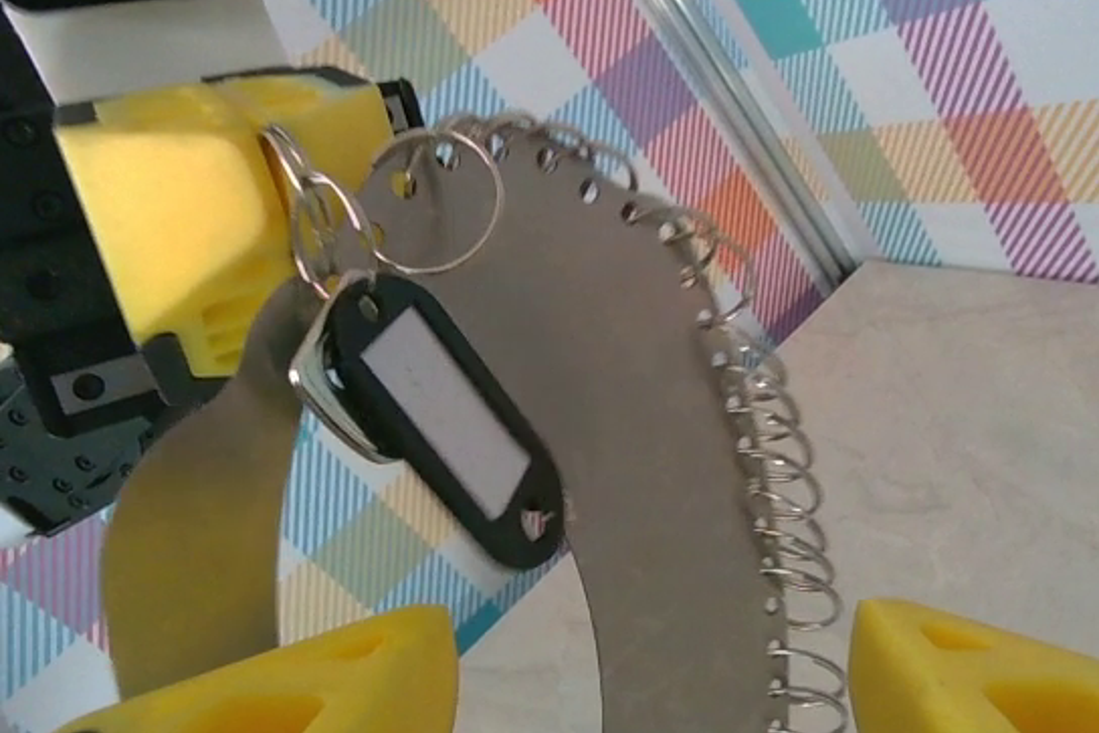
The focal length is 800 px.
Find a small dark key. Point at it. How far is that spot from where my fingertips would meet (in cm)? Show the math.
Where the fingertips would meet: pixel (649, 643), depth: about 9.3 cm
Small dark key: pixel (425, 396), depth: about 12.5 cm
Ahead = object depth - fingertip depth = 12.5 - 9.3 = 3.2 cm
Right of the fingertips: about -3.5 cm
Down from the fingertips: about -2.7 cm
Distance = sqrt(ahead^2 + right^2 + down^2) = sqrt(3.2^2 + (-3.5)^2 + (-2.7)^2) = 5.5 cm
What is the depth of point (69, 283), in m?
0.164
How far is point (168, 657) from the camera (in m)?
0.117
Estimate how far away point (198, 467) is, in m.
0.117
